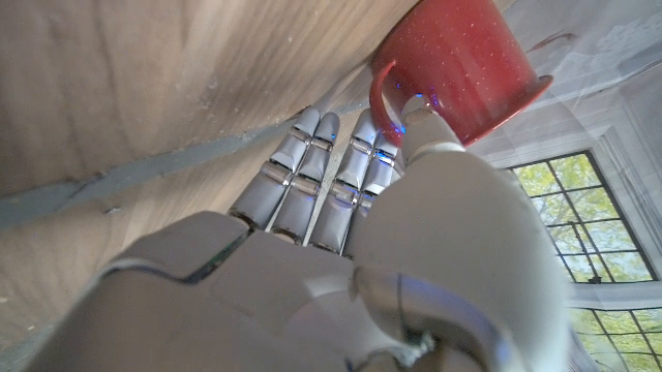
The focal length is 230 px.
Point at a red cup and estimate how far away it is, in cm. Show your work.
Pixel: (461, 65)
Edges: (402, 19), (486, 134)
Size in pixels = √((486 − 402)² + (134 − 19)²) = 142 px
Real size ≈ 7.3 cm
Depth = focal length × real size / size in pixels = 230 × 7.3 / 142 = 11.8 cm
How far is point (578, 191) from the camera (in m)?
0.436
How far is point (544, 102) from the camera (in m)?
0.406
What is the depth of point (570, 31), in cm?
36.3
